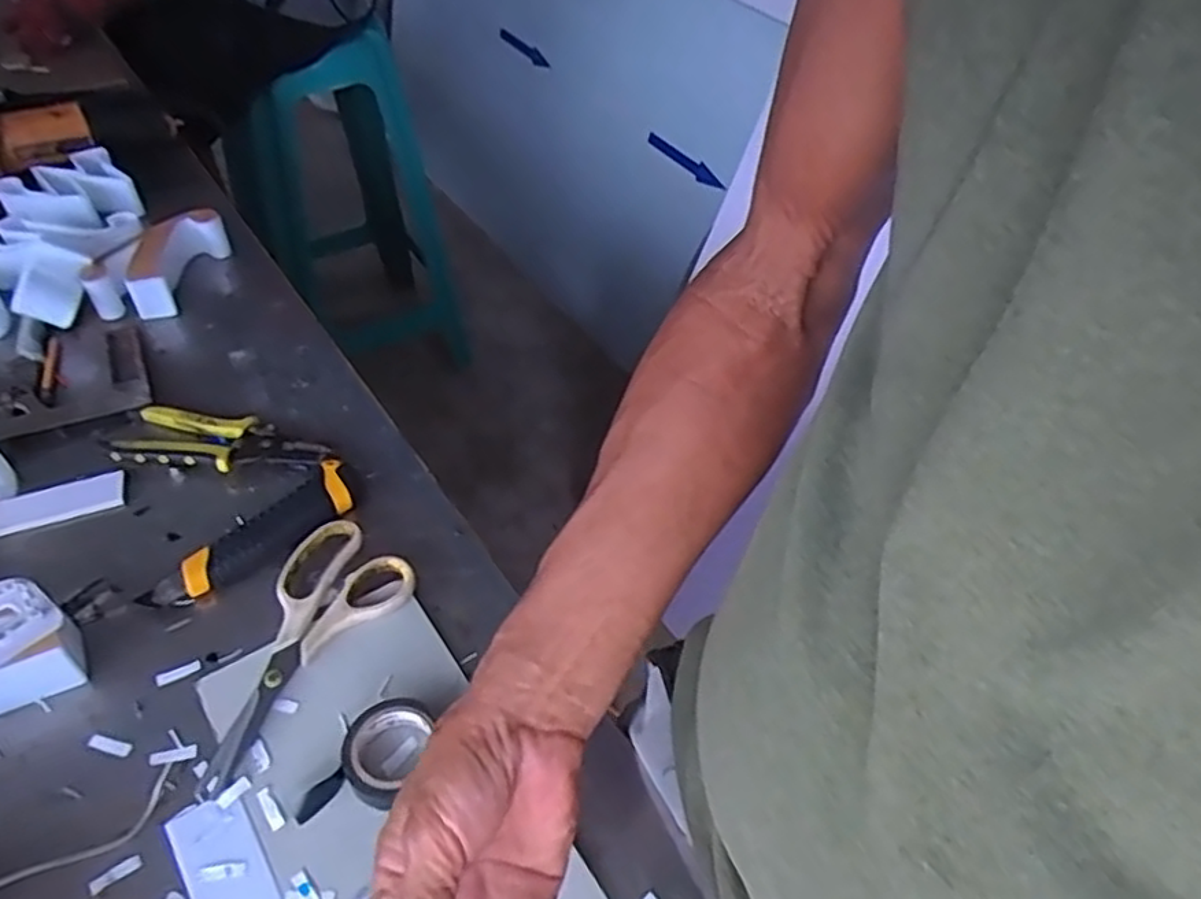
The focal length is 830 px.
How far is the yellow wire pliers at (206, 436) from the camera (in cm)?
64.1
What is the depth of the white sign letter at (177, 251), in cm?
77.8
